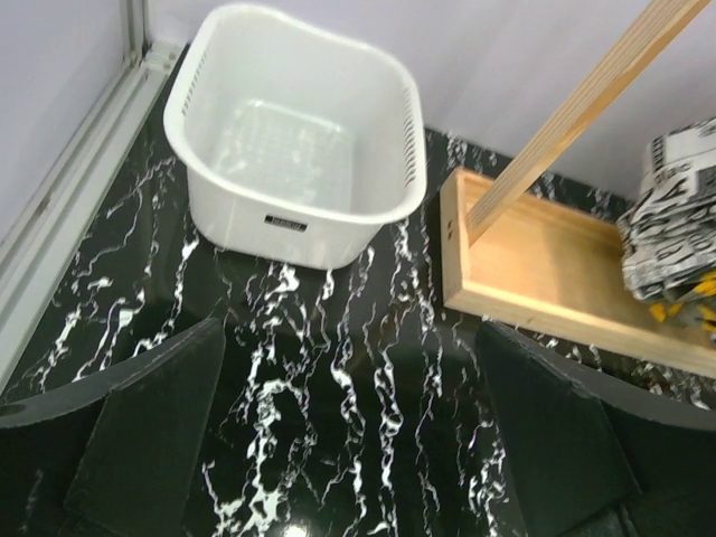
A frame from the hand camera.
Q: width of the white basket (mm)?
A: 289mm
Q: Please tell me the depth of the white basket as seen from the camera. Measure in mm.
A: 708mm
